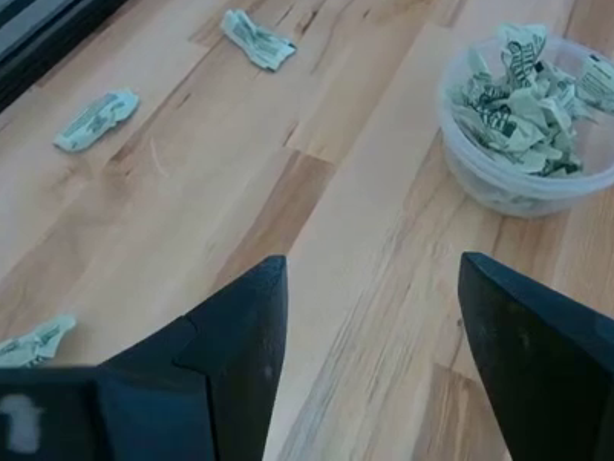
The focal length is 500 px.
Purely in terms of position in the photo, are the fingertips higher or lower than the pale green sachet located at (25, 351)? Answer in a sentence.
In the photo, the fingertips appear higher than the pale green sachet located at (25, 351).
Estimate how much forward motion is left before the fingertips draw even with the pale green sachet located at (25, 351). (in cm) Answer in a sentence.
Counting only the direction the gripper points, the pale green sachet located at (25, 351) is ahead of the jaw tips by 9.4 centimeters.
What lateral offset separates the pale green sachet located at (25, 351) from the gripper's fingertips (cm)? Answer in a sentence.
Taken left-right from the claw, the pale green sachet located at (25, 351) is located 15.5 centimeters to the left.
